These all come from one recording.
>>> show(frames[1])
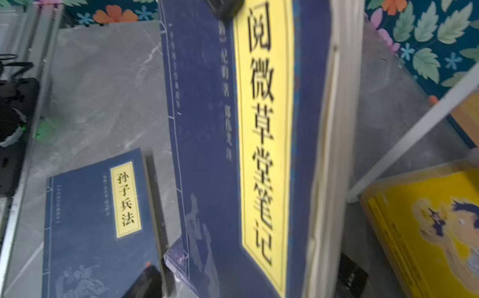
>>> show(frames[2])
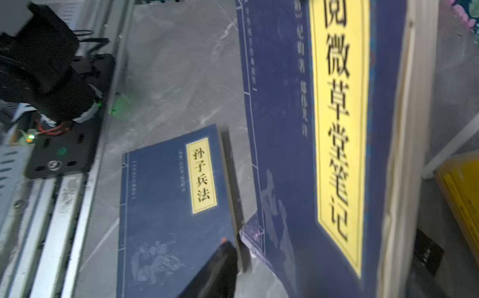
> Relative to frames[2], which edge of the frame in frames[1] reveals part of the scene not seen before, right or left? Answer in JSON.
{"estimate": "right"}
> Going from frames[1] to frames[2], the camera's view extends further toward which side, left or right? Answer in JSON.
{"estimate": "left"}
